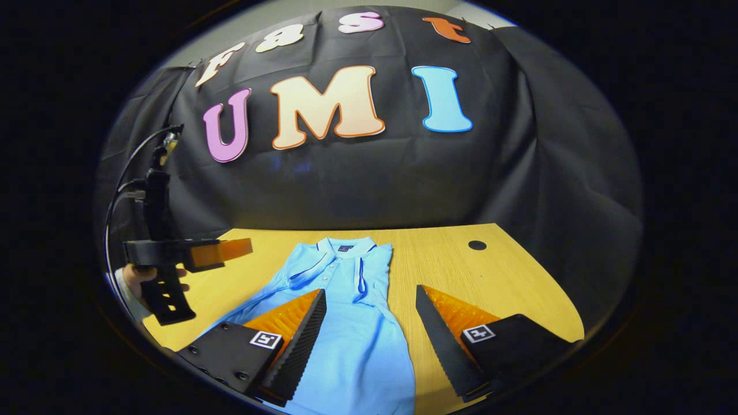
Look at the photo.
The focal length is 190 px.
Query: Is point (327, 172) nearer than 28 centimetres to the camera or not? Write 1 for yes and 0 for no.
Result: 0
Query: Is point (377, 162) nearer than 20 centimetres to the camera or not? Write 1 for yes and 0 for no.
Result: 0
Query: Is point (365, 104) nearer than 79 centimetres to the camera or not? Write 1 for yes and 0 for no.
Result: 1
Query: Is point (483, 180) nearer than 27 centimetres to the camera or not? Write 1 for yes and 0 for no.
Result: 0
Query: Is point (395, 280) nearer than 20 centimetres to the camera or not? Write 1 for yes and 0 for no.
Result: 0
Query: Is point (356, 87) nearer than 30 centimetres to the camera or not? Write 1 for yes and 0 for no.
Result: 0
